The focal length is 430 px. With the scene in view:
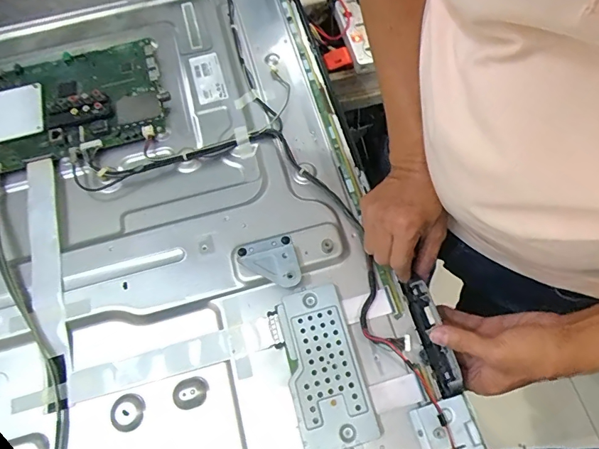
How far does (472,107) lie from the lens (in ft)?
0.926

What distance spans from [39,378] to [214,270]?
7.59 inches

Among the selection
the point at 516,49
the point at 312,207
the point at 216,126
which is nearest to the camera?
the point at 516,49

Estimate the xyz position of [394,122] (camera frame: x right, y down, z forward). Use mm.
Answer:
(96, -103, 433)

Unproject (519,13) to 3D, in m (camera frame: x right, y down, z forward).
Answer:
(0.114, -0.109, 0.220)

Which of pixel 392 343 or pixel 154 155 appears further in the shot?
pixel 154 155

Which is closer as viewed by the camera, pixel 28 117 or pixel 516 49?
pixel 516 49

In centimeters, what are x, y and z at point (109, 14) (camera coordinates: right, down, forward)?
(-26.3, -29.1, 60.7)

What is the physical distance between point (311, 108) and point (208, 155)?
0.455ft

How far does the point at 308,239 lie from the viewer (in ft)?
1.508

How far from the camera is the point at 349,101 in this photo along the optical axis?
781 mm

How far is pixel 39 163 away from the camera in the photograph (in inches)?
19.95

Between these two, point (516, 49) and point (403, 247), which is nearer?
point (516, 49)

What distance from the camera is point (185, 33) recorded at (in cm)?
59.2

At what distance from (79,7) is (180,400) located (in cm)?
54.7

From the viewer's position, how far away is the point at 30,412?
1.362 feet

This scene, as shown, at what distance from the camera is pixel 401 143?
0.435 m

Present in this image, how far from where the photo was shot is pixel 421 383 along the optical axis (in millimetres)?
402

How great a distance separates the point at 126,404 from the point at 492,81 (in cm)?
40.8

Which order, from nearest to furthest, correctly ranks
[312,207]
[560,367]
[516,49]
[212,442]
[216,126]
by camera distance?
[516,49]
[560,367]
[212,442]
[312,207]
[216,126]

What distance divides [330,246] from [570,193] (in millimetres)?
237

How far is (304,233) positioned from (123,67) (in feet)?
1.076

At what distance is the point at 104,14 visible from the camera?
2.003ft
